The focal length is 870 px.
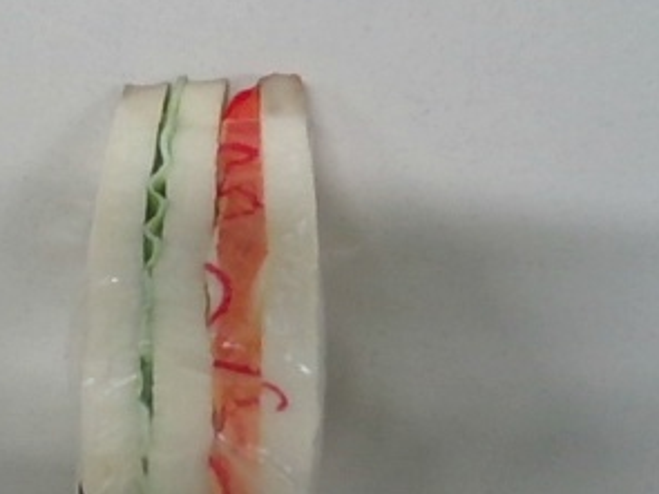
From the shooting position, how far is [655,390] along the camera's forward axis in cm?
25.6

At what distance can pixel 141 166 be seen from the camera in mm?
193

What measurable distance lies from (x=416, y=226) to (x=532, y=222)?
3.2 centimetres

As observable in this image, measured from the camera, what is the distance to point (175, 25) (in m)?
0.22

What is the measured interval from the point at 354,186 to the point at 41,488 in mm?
127

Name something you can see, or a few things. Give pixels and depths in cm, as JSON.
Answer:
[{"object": "sandwich", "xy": [199, 441], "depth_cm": 16.1}, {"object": "tray", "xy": [624, 106], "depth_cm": 23.6}]

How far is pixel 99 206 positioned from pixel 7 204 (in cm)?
5.4

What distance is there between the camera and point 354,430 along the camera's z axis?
0.25m

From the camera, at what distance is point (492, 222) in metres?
0.24

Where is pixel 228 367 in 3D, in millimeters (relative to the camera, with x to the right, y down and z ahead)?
(-20, 24, 167)

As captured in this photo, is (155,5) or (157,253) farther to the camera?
(155,5)

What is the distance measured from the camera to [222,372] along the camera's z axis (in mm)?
167

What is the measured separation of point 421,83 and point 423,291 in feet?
0.18

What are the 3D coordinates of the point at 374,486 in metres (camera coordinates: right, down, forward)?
(0.013, 0.072, 0.256)

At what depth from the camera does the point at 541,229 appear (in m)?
0.24

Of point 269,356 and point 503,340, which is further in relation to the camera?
point 503,340

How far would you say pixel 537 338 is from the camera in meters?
0.25

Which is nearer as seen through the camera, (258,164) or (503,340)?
(258,164)
